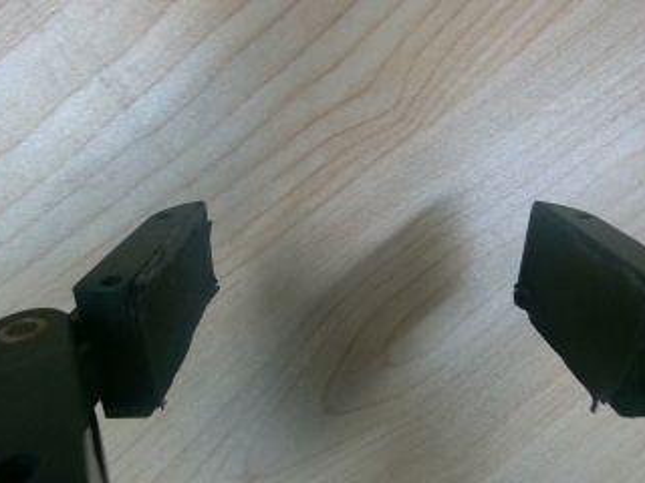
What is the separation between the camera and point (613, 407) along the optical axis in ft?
0.23

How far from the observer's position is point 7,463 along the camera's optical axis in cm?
4.7

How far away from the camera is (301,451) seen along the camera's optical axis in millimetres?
131

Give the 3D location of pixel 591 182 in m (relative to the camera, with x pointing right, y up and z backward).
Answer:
(0.080, 0.018, -0.126)

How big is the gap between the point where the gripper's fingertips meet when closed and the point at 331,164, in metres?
0.03

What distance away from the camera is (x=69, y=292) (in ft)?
0.41

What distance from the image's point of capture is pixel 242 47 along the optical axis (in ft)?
0.40

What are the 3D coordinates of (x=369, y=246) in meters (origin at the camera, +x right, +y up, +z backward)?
(0.014, -0.001, -0.127)

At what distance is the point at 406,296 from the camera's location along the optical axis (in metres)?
0.13

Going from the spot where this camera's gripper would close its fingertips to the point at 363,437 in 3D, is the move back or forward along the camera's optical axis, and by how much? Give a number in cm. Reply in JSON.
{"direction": "forward", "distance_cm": 2.0}

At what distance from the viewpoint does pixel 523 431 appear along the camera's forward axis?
131 millimetres

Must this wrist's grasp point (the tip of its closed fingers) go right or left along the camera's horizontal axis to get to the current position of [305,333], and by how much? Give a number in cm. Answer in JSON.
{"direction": "left", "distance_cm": 1.9}

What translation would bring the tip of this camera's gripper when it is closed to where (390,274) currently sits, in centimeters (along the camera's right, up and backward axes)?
(0.6, -0.8, -1.6)

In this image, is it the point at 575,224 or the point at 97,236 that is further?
the point at 97,236

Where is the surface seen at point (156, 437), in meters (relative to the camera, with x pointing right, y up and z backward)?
(-0.049, -0.058, -0.130)

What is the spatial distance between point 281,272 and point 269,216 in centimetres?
1.7

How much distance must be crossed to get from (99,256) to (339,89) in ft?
0.27

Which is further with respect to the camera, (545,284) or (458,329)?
(458,329)

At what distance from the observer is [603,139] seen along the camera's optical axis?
4.93 inches

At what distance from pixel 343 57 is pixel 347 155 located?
0.03m

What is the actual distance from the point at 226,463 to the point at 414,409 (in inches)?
2.30

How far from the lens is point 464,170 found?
0.12 metres

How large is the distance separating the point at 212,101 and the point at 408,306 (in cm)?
8.1

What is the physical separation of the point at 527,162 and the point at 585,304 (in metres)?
0.06

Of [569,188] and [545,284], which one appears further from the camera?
[569,188]
